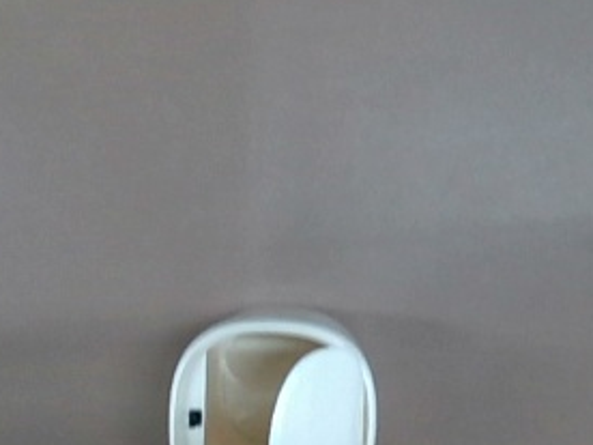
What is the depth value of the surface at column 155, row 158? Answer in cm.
66.5 cm
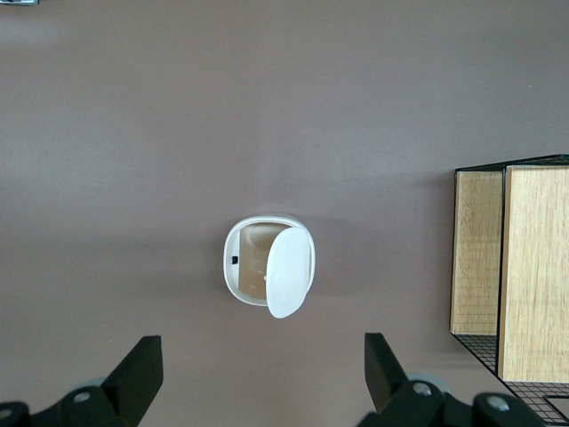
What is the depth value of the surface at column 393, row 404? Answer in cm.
8.9 cm
